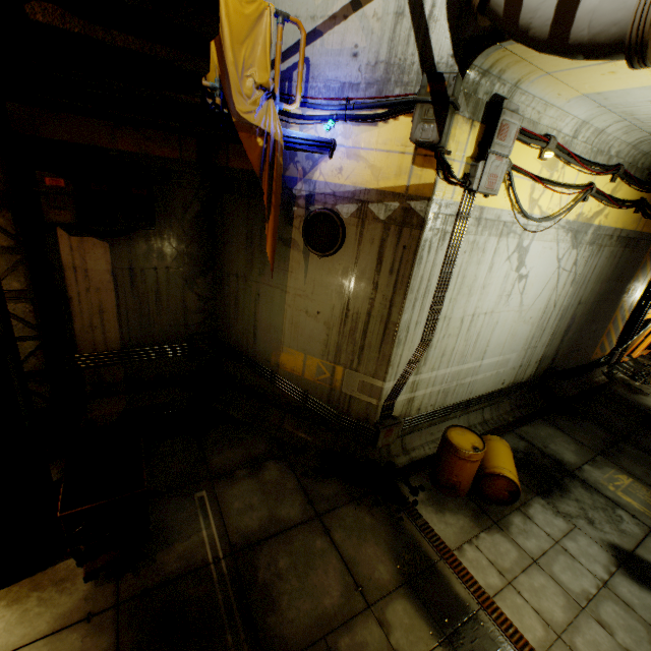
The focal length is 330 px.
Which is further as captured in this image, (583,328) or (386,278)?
(583,328)

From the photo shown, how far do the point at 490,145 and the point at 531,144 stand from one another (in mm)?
1329

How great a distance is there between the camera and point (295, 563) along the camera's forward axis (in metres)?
4.98

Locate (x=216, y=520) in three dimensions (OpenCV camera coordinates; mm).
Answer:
(-1820, 3242, 5418)

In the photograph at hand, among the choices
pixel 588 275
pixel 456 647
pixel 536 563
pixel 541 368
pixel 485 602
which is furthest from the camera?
pixel 541 368

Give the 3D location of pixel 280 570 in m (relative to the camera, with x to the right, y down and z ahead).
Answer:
(-0.68, 3.66, 4.87)

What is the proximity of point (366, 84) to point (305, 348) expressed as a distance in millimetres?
4586

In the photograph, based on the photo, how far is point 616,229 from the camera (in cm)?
845

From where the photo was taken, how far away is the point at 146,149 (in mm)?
5730

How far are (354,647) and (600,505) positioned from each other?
608 cm

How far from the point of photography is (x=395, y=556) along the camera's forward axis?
17.3ft

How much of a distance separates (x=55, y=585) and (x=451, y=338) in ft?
24.1

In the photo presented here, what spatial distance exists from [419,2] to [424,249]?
3192mm

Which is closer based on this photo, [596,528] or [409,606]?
[409,606]

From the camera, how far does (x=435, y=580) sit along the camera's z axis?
5043mm

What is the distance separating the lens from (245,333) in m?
7.31

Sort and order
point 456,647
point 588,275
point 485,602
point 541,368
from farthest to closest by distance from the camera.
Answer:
point 541,368, point 588,275, point 485,602, point 456,647

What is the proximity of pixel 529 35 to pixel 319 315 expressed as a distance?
4.63 metres

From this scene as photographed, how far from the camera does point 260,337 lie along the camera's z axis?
716 cm

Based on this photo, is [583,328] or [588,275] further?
[583,328]

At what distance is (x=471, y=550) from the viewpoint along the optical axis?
556cm

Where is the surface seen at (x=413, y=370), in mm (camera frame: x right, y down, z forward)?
(1742, 896, 6445)

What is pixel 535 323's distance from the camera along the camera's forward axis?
27.4ft
